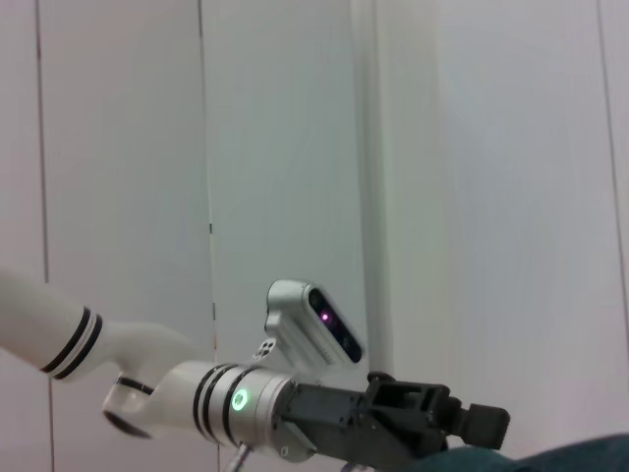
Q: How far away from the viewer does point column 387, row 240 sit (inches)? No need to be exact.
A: 51 in
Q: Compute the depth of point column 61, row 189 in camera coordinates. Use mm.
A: 1418 mm
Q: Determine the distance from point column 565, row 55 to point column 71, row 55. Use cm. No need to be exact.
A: 115 cm
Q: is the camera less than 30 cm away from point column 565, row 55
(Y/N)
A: N
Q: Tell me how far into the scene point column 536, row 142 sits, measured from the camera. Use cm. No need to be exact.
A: 74 cm
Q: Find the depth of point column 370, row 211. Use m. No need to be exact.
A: 1.42 m
